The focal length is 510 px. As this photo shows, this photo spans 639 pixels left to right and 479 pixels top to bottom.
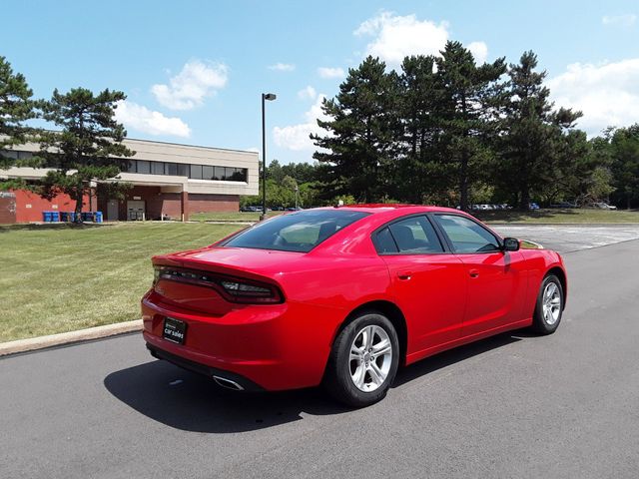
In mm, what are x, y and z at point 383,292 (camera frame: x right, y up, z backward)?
(494, -409, -3875)

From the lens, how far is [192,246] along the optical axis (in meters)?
17.2

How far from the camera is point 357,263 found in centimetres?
383

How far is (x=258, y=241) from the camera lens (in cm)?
438

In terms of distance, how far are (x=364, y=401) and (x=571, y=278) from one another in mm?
8454

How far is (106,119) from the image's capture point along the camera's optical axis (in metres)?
35.0

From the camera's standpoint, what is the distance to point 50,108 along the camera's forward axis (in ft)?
108

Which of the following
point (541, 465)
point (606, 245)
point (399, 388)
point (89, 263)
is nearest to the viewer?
point (541, 465)

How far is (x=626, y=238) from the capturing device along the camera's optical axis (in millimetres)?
24250

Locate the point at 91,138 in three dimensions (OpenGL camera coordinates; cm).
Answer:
(-1585, 704, -3512)

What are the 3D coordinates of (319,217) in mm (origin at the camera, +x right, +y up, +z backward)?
(5, 206, -4633)

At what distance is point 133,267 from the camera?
11.7 metres

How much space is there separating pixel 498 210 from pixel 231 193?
33806 mm

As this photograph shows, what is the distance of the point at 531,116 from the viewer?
4841cm

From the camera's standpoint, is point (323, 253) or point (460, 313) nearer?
point (323, 253)

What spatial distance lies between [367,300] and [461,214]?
1.90 metres

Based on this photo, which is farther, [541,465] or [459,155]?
[459,155]

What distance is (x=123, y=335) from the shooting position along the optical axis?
19.6 feet

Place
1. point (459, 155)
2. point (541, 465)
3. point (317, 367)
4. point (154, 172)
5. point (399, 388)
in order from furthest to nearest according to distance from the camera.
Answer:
point (154, 172) → point (459, 155) → point (399, 388) → point (317, 367) → point (541, 465)

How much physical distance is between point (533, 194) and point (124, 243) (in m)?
54.3

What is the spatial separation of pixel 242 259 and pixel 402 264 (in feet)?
4.29

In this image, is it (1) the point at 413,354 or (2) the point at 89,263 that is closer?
(1) the point at 413,354

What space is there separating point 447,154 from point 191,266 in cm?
4545
